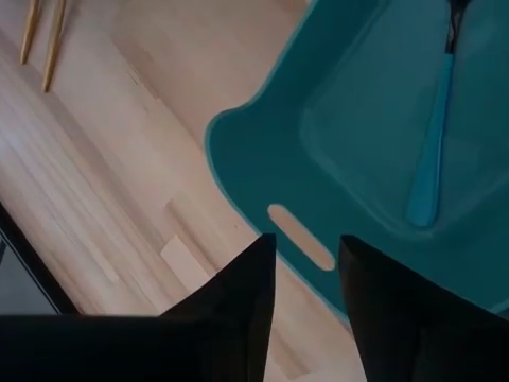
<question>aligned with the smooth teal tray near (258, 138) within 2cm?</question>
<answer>No</answer>
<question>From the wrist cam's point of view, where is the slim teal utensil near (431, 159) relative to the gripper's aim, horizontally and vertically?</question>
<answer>Right: 7.6cm, up: 0.7cm</answer>
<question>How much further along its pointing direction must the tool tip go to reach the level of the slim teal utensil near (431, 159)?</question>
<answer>9.7cm</answer>
